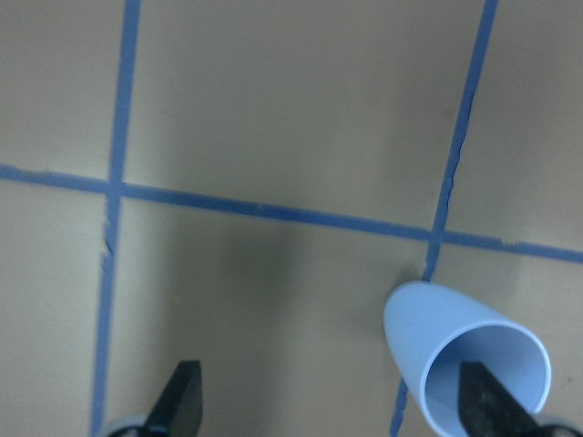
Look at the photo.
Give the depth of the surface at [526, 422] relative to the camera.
4.3 inches
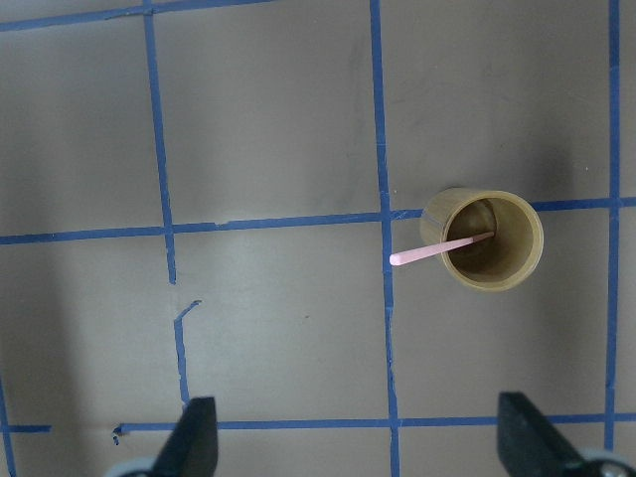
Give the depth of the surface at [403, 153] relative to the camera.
19.4 inches
